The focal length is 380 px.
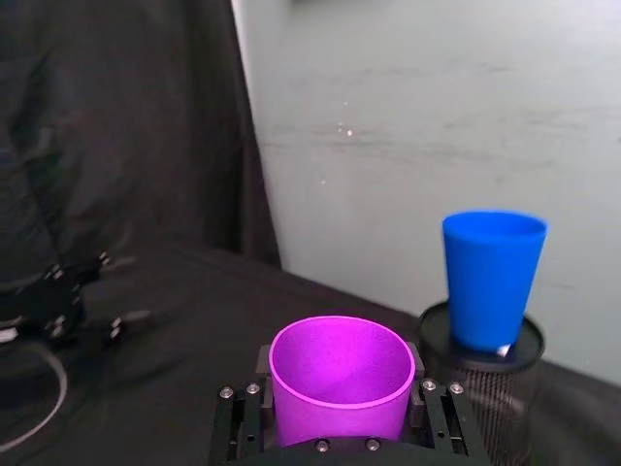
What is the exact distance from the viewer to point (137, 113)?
76.4cm

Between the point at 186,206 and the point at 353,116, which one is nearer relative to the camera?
the point at 353,116

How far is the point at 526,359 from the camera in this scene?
240 millimetres

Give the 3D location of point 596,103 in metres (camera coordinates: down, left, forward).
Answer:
(-0.170, -0.374, 0.495)

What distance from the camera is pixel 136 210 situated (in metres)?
0.803

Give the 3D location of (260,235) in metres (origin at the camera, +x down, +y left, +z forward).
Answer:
(0.005, 0.130, 1.009)

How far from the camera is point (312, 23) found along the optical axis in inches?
30.28

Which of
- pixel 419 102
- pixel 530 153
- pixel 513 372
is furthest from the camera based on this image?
pixel 419 102

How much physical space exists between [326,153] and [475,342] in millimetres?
656

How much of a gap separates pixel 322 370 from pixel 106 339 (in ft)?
0.773

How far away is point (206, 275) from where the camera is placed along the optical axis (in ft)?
2.056

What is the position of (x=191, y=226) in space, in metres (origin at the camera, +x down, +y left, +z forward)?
(-0.016, 0.275, 0.890)

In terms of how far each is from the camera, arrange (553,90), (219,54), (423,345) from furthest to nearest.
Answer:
(219,54) → (553,90) → (423,345)

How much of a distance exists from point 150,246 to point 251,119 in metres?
0.407

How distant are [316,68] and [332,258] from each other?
1.439 ft

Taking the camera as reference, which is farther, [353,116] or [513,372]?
[353,116]

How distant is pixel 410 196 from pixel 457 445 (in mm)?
646

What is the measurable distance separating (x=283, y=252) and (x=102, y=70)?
609 millimetres

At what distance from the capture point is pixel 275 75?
0.890 m

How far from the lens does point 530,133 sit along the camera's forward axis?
0.558 metres

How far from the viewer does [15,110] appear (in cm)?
63.4

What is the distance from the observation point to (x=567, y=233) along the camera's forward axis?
0.566m

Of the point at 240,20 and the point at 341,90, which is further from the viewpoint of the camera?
the point at 240,20
